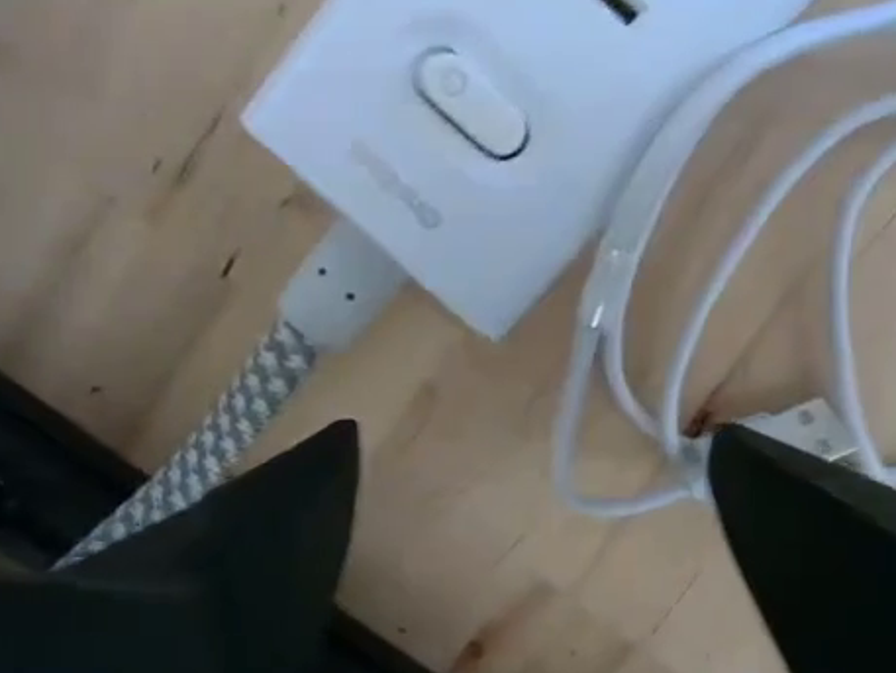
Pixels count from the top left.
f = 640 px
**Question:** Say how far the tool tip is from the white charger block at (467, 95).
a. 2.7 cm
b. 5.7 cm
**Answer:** b. 5.7 cm

